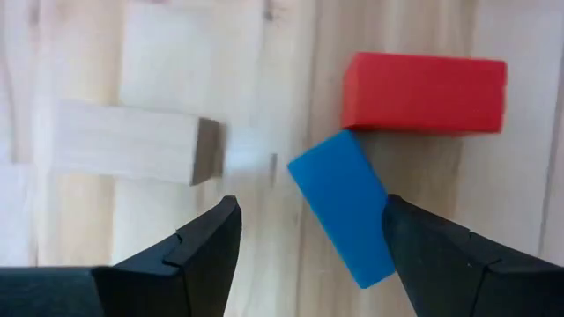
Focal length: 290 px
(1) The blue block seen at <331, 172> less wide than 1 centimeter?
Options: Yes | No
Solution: No
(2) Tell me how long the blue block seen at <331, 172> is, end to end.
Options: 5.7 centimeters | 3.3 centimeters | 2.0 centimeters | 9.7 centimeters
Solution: 5.7 centimeters
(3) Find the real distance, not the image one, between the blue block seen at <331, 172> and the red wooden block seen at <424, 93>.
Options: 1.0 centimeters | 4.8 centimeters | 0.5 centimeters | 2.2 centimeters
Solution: 4.8 centimeters
